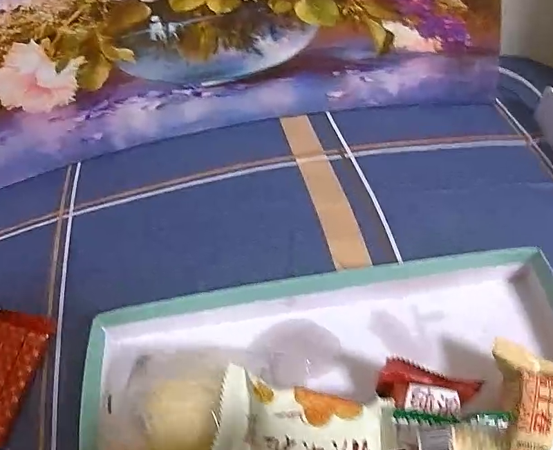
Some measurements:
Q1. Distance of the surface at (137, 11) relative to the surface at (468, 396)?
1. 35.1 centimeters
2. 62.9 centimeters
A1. 1. 35.1 centimeters

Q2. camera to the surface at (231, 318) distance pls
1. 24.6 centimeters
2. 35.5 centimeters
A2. 1. 24.6 centimeters

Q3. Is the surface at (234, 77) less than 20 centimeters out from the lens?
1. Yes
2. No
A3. 2. No

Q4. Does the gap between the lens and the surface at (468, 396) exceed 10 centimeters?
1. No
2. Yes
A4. 2. Yes

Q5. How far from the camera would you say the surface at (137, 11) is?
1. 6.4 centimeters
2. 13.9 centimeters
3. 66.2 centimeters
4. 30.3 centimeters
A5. 4. 30.3 centimeters

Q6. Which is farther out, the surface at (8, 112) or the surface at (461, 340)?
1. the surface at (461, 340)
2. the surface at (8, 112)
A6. 2. the surface at (8, 112)

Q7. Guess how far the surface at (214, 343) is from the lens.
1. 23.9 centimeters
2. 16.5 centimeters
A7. 1. 23.9 centimeters

